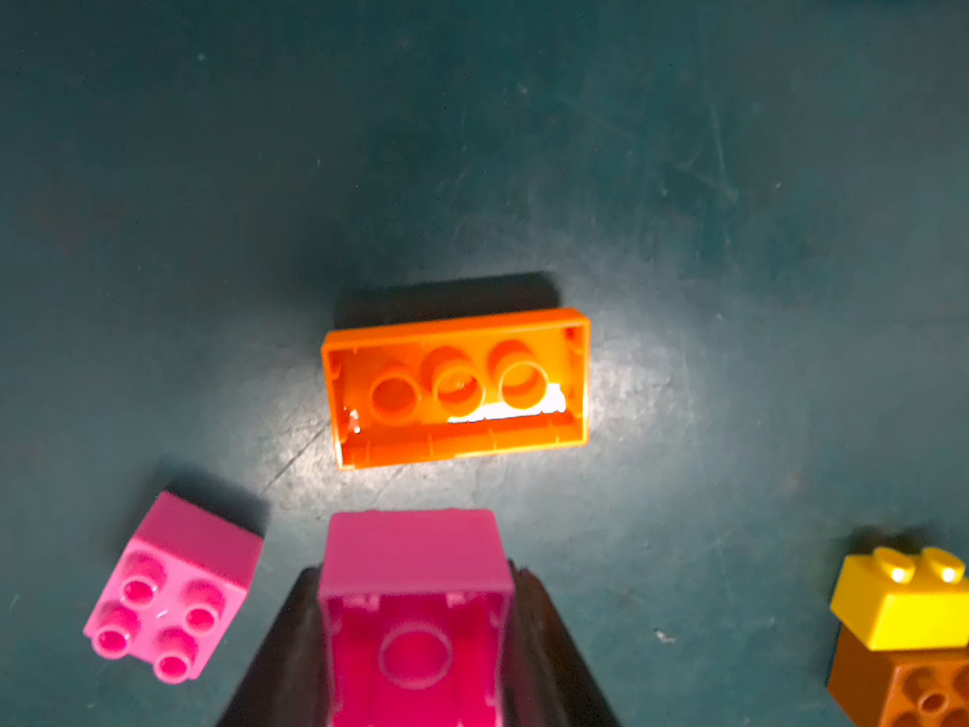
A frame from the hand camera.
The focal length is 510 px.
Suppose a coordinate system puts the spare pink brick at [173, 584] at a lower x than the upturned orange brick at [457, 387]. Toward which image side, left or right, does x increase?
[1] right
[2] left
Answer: [1] right
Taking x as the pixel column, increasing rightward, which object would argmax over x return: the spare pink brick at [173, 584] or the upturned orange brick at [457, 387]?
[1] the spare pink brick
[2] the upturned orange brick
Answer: [2] the upturned orange brick
